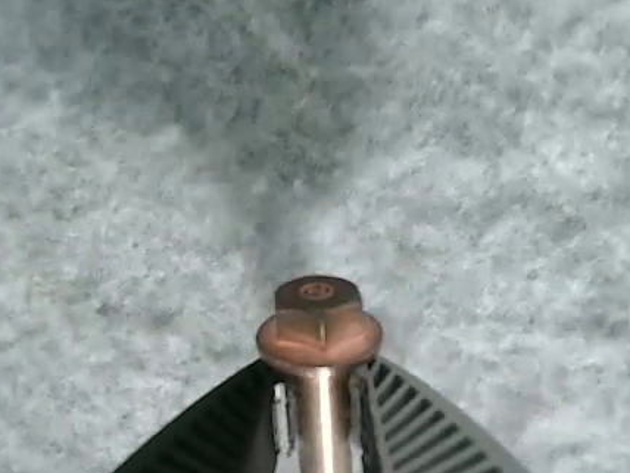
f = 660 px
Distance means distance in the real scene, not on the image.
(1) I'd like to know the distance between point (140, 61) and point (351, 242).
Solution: 2 in
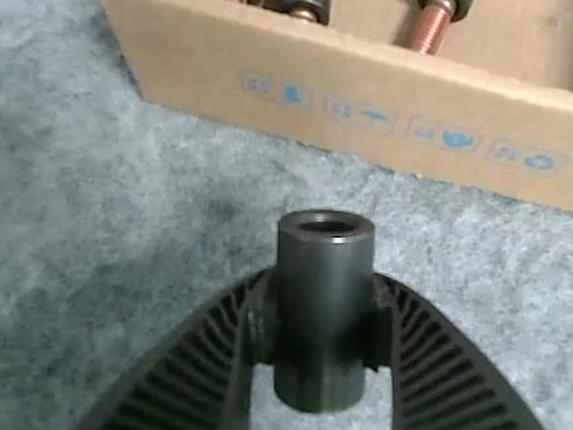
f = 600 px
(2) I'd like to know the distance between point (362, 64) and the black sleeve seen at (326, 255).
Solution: 2 in
